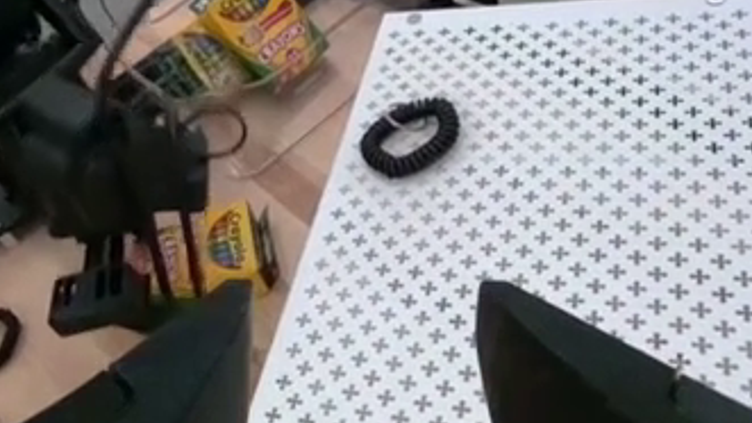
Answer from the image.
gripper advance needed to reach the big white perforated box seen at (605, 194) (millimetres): 228
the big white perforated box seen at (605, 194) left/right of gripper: right
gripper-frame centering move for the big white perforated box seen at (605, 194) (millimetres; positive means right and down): 135, 71
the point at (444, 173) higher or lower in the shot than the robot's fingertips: higher
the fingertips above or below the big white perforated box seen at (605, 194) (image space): below
